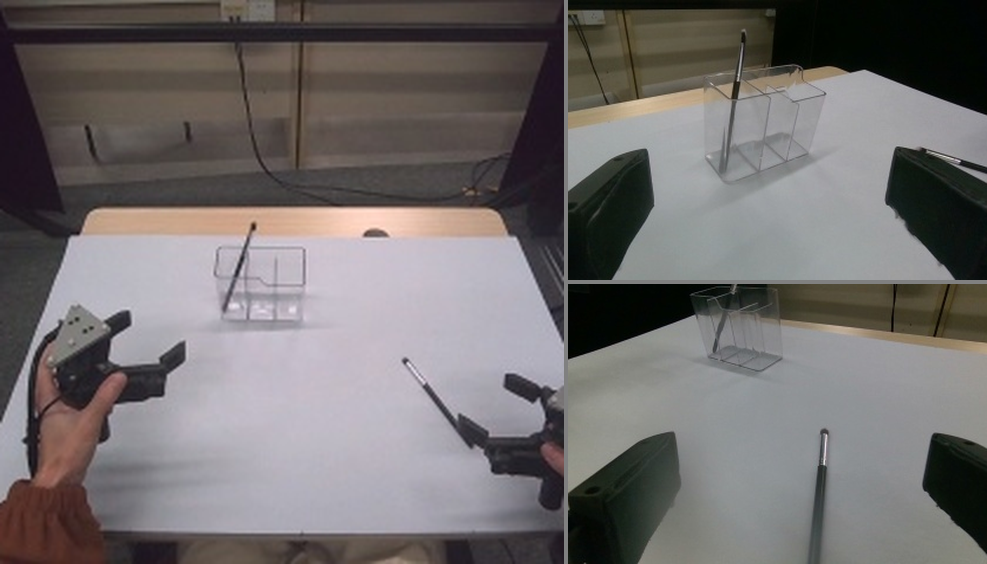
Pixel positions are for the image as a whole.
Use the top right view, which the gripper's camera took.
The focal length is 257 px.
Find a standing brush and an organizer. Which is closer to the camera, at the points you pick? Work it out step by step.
Standing brush: pixel (733, 103), depth ≈ 22.2 cm
Organizer: pixel (771, 118), depth ≈ 25.8 cm
Compare the depths: 22.2 < 25.8
Closer to the camera: standing brush
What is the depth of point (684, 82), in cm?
175.1
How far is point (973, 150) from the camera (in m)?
0.375
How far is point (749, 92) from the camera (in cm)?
28.1
